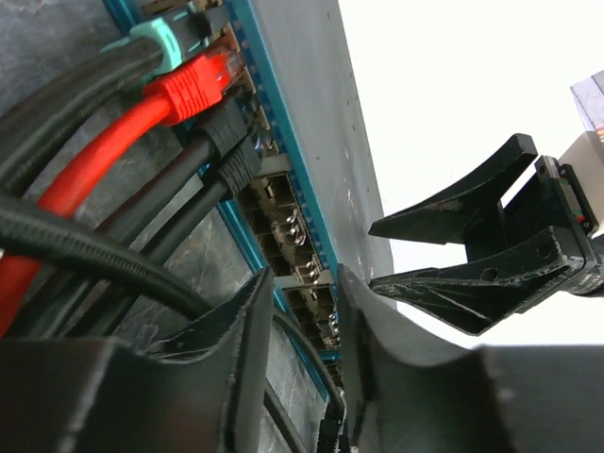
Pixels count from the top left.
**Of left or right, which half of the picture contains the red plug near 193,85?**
Left.

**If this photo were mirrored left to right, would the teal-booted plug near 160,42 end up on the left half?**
No.

